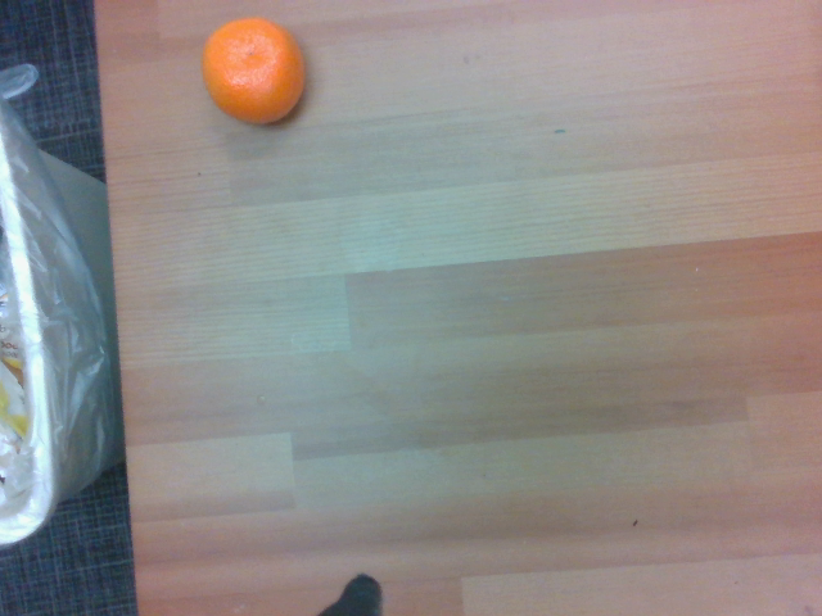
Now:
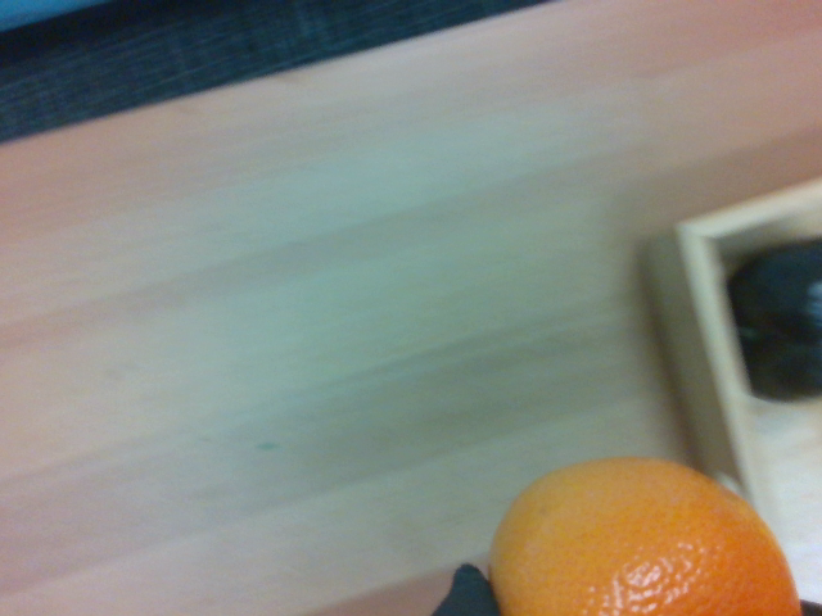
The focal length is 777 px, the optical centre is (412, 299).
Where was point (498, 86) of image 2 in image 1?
out of view
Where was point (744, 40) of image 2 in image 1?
out of view
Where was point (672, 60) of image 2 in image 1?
out of view
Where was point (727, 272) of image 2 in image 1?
out of view
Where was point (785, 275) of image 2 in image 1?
out of view
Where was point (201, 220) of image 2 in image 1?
out of view
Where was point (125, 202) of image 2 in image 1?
out of view
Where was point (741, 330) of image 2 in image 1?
out of view
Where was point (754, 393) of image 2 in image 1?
out of view
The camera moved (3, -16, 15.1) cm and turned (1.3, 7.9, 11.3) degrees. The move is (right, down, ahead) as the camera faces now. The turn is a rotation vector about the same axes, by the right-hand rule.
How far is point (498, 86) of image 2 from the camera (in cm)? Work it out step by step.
Same point in image 1: out of view, so can't triangulate
Depth ≈ 35.4 cm
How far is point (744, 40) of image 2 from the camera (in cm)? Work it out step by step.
Same point in image 1: out of view, so can't triangulate
Depth ≈ 36.6 cm
